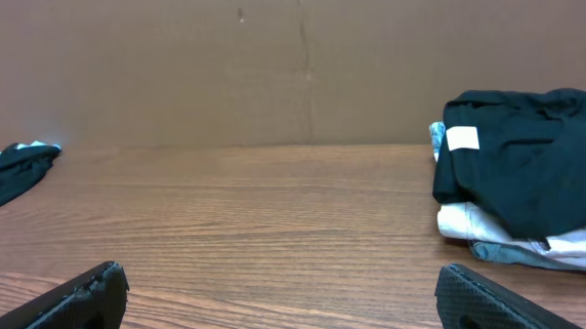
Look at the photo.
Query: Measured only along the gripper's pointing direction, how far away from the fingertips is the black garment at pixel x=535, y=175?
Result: About 19.2 centimeters.
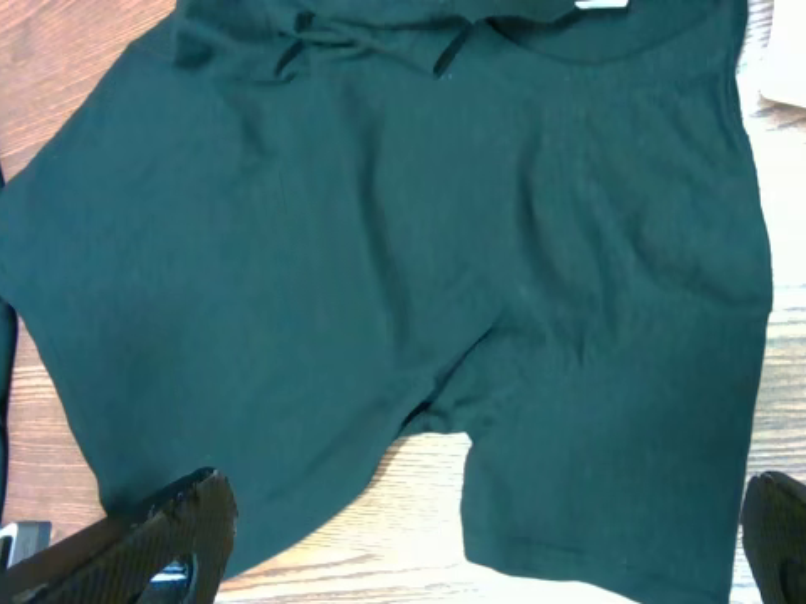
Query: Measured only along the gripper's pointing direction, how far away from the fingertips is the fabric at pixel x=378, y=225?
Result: About 29.2 centimeters.
